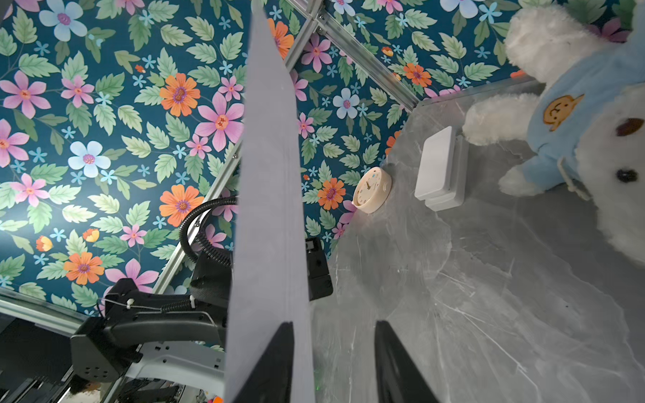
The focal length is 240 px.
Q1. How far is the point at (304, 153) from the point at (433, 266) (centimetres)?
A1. Around 48.8 cm

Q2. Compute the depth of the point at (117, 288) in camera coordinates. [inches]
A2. Around 15.1 in

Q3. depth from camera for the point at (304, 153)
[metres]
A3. Around 0.758 m

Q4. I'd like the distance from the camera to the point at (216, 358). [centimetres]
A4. Around 45.0 cm

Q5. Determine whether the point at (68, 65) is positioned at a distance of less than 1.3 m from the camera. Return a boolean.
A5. True

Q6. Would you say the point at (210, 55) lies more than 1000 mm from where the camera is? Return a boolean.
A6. False

